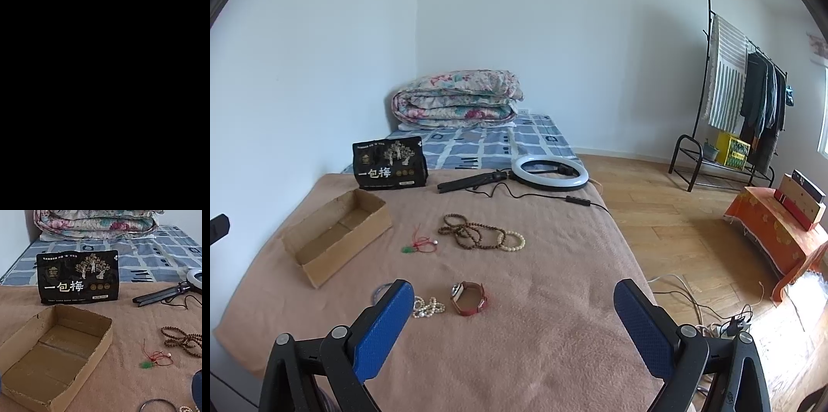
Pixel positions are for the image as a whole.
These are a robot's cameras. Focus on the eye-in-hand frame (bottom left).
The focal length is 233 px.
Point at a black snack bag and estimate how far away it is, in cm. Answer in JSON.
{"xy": [78, 282], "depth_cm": 66.2}
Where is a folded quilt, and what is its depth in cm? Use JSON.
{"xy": [97, 210], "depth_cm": 123.1}
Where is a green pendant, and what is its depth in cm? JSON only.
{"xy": [153, 359], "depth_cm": 48.0}
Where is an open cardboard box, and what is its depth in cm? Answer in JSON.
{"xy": [55, 363], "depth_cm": 47.3}
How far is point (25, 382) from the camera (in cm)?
42.6
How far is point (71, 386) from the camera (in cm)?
36.1
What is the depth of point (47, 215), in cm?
122.0
